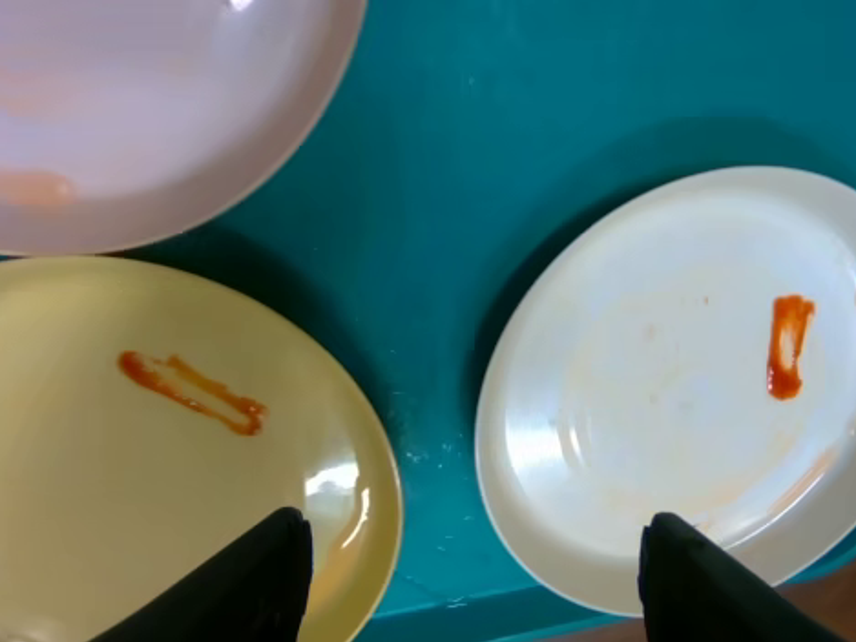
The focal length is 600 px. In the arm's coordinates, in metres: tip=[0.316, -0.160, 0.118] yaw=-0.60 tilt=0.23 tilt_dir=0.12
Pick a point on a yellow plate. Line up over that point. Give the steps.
Yellow plate: at (75, 489)
Spot straight below the gripper: (415, 319)
Offset right in the image ~ -0.122 m
Offset up in the image ~ -0.057 m
Image right, in the arm's axes = (cos(yaw), sin(yaw)) = (cos(-0.60), sin(-0.60)) = (0.825, -0.565)
Image up, in the arm's axes = (-sin(yaw), cos(yaw)) = (0.565, 0.825)
Move = offset right * image right + offset up * image up = -0.122 * (0.825, -0.565) + (-0.057) * (0.565, 0.825) = (-0.133, 0.022) m
New position = tip + move = (0.316, -0.160) + (-0.133, 0.022) = (0.183, -0.138) m
Distance to move = sqrt((-0.133)**2 + 0.022**2) = 0.135 m
Lined up to begin with (within 0.02 m)? 0.135 >= 0.02, so no
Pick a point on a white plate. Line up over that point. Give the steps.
White plate: at (634, 422)
Spot straight below the gripper: (415, 319)
Offset right in the image ~ 0.086 m
Offset up in the image ~ -0.046 m
Image right, in the arm's axes = (cos(yaw), sin(yaw)) = (cos(-0.60), sin(-0.60)) = (0.825, -0.565)
Image up, in the arm's axes = (-sin(yaw), cos(yaw)) = (0.565, 0.825)
Move = offset right * image right + offset up * image up = 0.086 * (0.825, -0.565) + (-0.046) * (0.565, 0.825) = (0.045, -0.087) m
New position = tip + move = (0.316, -0.160) + (0.045, -0.087) = (0.361, -0.247) m
Distance to move = sqrt(0.045**2 + (-0.087)**2) = 0.098 m
Lined up to begin with (within 0.02 m)? 0.098 >= 0.02, so no
